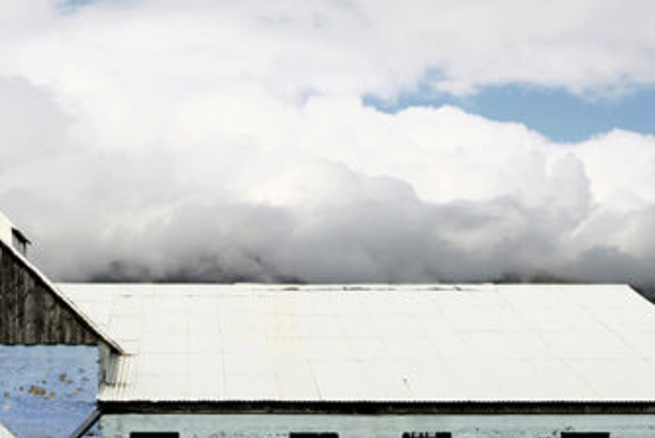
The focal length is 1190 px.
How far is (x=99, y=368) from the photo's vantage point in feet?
100

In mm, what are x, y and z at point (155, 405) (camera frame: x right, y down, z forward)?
(-4370, 4724, 30295)

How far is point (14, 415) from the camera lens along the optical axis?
30.2 metres

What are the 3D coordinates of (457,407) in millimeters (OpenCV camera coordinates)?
(3304, 4800, 30973)

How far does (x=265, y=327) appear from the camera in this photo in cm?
3619

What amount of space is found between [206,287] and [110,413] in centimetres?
1026

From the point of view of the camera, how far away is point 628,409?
103ft

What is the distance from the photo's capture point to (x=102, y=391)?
30.7 m

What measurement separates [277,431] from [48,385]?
235 inches

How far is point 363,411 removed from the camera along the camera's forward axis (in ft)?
101

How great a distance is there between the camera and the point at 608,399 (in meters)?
31.2

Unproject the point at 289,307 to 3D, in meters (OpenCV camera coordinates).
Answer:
(-1.25, 2.82, 38.30)

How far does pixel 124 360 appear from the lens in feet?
108

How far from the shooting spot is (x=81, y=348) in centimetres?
3049

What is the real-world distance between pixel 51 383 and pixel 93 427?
1.52m
